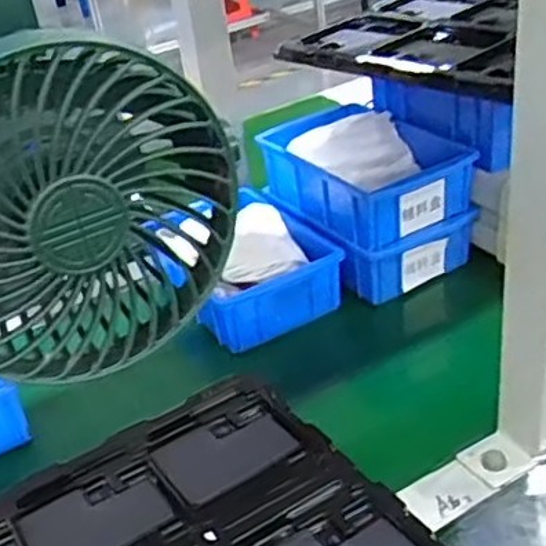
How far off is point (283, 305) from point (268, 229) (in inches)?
4.88

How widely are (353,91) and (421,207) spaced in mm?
611

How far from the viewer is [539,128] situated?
0.452 metres

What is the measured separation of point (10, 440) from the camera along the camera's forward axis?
63.3 centimetres

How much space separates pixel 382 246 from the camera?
2.455ft

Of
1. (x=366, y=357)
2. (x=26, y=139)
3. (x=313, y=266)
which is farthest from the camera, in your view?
(x=366, y=357)

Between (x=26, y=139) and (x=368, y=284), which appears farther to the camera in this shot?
(x=368, y=284)

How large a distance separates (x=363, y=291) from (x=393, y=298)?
3.2 cm

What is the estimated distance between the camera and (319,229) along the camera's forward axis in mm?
798

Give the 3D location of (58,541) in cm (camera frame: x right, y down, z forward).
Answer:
(-14.0, 17.5, 49.9)

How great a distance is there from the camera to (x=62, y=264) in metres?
0.240

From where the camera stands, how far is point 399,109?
0.848 m

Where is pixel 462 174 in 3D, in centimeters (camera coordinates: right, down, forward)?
(18.3, -9.5, 76.8)

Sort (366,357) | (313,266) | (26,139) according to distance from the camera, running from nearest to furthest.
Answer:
(26,139) → (313,266) → (366,357)

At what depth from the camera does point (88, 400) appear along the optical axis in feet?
2.349

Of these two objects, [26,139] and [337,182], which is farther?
[337,182]

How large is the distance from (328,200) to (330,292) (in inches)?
3.57

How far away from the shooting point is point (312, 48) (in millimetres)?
853

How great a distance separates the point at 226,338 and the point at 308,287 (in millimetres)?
91

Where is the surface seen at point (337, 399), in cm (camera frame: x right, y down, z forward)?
(6.7, 13.3, 81.9)

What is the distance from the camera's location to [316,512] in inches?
19.61

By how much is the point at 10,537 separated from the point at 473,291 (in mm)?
536

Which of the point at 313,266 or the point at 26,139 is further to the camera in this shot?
the point at 313,266
